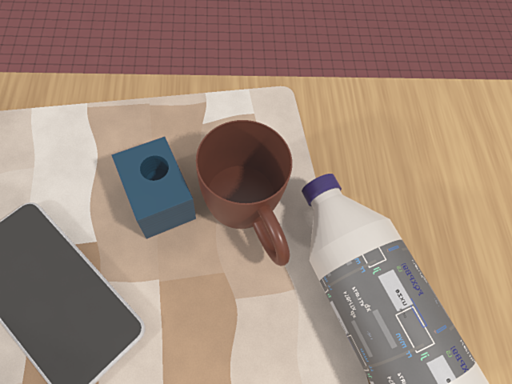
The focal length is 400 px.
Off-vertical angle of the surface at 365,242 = 81°
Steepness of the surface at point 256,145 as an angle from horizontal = 86°
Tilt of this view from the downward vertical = 25°
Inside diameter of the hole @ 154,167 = 2.2 cm
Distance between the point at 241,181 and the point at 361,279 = 14.1 cm
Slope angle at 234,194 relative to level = 0°
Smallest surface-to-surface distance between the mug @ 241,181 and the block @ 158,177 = 0.8 cm
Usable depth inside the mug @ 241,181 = 6.4 cm
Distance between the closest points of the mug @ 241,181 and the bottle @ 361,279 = 1.4 cm
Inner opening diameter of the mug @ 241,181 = 7.0 cm
